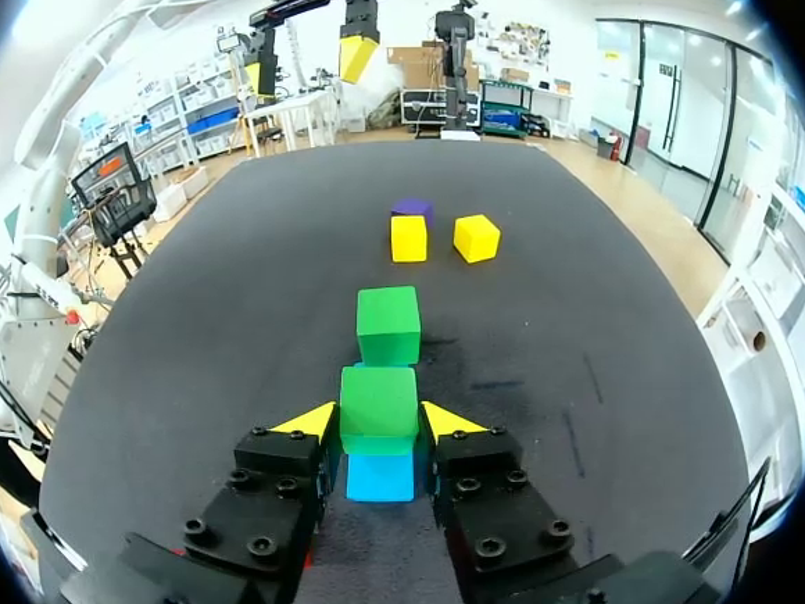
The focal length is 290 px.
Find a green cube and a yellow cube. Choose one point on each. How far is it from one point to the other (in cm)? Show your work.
Green cube: at (387, 315), depth ≈ 14.1 cm
Yellow cube: at (478, 236), depth ≈ 24.0 cm
Difference across the image ≈ 9.9 cm
Depth difference = 24.0 - 14.1 = 9.9 cm
Total distance = √(difference across the image² + depth difference²) = √(9.9² + 9.9²) = 14.0 cm
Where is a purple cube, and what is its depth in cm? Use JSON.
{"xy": [410, 206], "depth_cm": 27.7}
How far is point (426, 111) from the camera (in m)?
2.939
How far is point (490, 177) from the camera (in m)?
0.390
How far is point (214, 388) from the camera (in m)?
0.179
